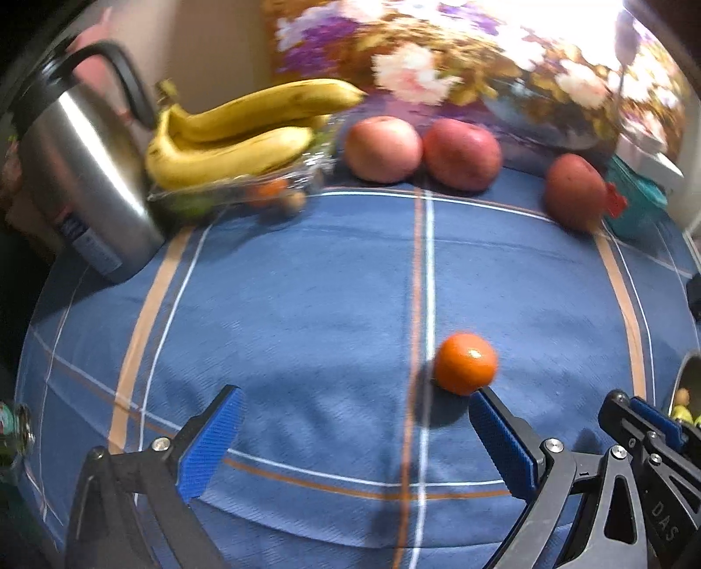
The depth of point (402, 197) is 8.8 in.
Looking through the camera, point (284, 327) is about 6.9 in away.
The estimated depth of point (205, 378) from the camera is 6.3 in.
The depth of point (184, 175) is 7.0 in.
Of the two, point (138, 373) and point (314, 502), the one nearest the camera is point (314, 502).
The distance separating point (284, 327) and point (402, 197) is roughly 6.0 in.
The estimated depth of point (468, 359) from the camera is 5.1 in.
